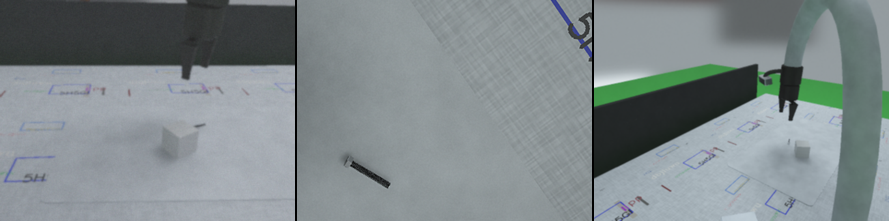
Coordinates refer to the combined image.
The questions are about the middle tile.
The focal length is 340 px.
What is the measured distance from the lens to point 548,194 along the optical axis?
0.269 metres

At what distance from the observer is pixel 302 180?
23.7 cm

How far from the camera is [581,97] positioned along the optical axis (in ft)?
0.834

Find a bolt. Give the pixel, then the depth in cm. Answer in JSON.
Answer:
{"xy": [366, 172], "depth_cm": 23.7}

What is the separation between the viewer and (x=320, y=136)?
0.231 m

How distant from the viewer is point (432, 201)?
0.255m

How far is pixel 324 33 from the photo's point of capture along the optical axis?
8.47 inches

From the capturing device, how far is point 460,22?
0.751 feet

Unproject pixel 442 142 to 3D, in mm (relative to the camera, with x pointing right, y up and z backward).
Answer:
(-2, -22, -245)

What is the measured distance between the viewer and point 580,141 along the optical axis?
0.262 metres

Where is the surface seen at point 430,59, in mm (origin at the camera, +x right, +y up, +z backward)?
(-10, 34, -230)
